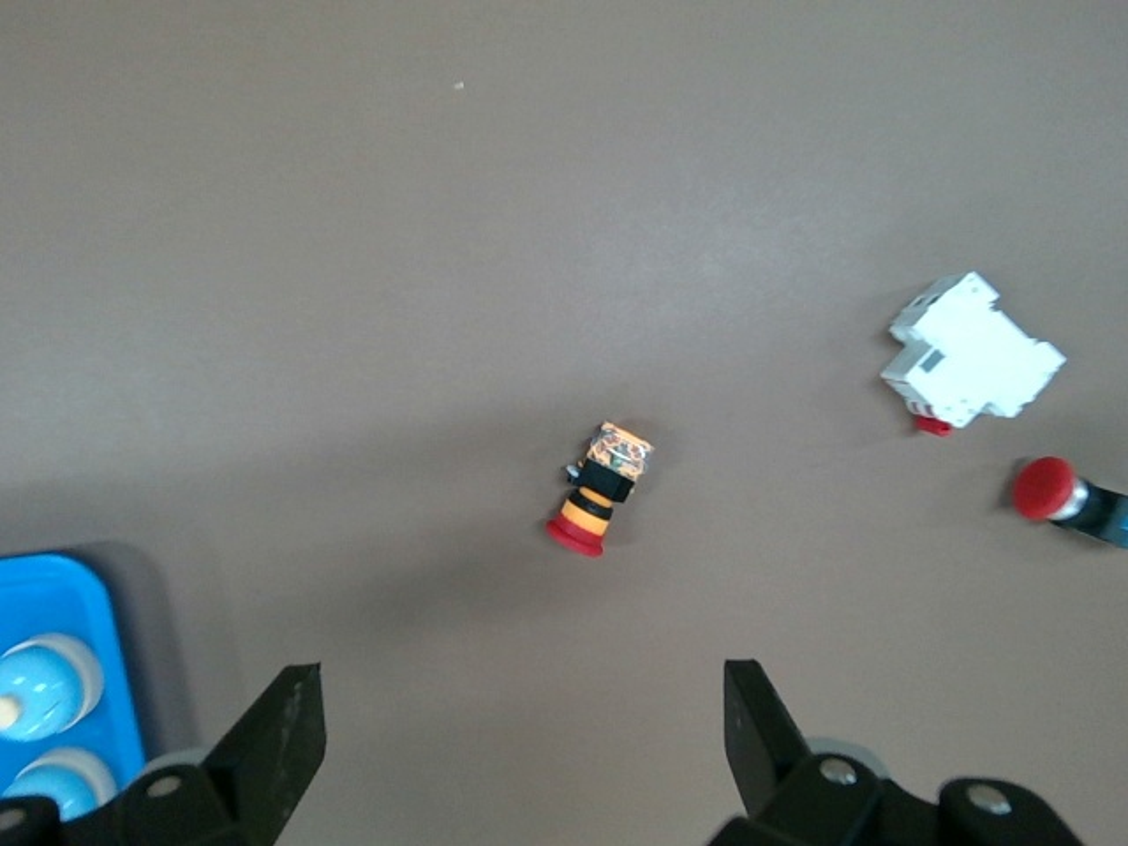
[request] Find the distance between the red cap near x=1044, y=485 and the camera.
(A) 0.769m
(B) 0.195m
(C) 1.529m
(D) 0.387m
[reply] D
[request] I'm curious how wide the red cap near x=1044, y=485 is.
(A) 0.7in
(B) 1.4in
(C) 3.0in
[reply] B
